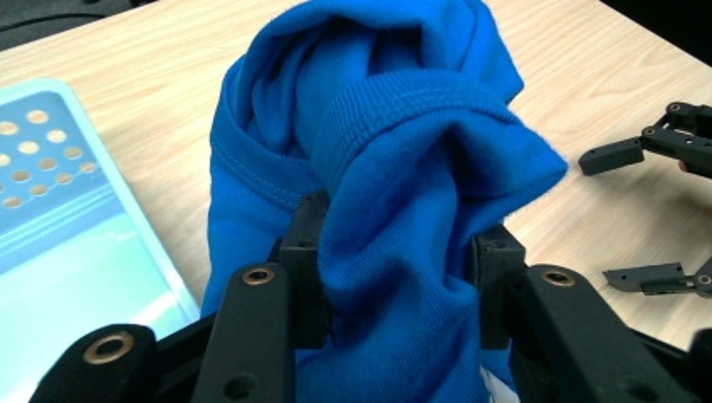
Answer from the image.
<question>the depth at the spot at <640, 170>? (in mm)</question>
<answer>Estimated at 302 mm.</answer>
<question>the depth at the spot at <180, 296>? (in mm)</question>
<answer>Estimated at 146 mm.</answer>
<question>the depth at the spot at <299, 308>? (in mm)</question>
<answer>Estimated at 79 mm.</answer>
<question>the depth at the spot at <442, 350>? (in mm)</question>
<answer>Estimated at 71 mm.</answer>
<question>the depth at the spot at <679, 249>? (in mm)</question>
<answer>Estimated at 268 mm.</answer>
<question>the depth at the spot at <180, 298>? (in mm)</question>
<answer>Estimated at 145 mm.</answer>
